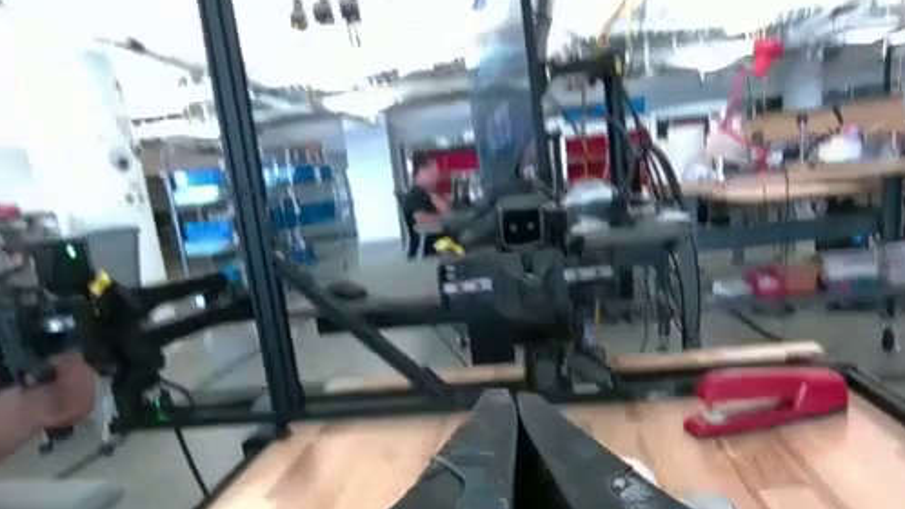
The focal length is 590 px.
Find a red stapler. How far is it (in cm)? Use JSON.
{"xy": [780, 395], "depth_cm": 63.2}
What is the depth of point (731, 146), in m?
2.611
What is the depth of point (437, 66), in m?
4.341
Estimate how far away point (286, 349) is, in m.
0.792
